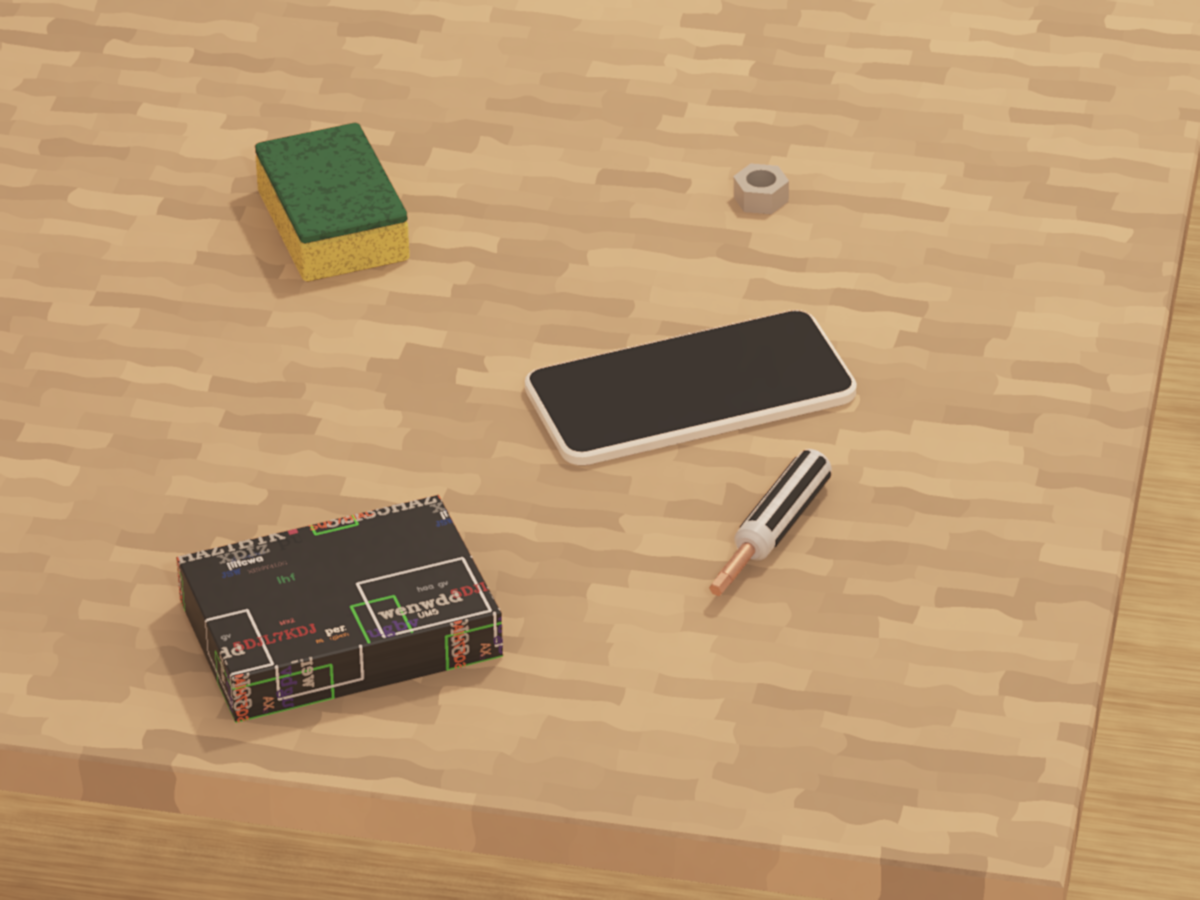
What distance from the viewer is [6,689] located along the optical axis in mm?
2260

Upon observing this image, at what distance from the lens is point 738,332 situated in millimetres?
2452

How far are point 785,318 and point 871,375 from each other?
0.06 metres

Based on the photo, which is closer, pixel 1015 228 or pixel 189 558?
pixel 189 558

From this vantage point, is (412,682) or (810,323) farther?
(810,323)

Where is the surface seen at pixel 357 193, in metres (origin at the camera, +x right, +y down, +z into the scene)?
(-0.126, -0.134, 2.511)

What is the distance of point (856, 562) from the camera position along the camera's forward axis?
7.622ft

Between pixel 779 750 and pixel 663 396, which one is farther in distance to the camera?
pixel 663 396

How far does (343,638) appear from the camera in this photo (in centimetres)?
224.1

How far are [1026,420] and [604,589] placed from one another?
0.25 meters

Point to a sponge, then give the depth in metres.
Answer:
(332, 201), 2.506 metres

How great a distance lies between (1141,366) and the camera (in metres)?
2.44

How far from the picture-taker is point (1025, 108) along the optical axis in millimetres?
2618

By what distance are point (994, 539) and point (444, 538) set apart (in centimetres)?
26.8

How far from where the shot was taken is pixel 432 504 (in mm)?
2316

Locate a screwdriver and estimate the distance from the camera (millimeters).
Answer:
(776, 513), 2323 millimeters

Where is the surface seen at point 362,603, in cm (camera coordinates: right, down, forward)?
(-11.1, 7.2, 226.0)

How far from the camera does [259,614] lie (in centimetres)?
225.5

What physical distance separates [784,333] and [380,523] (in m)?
0.26
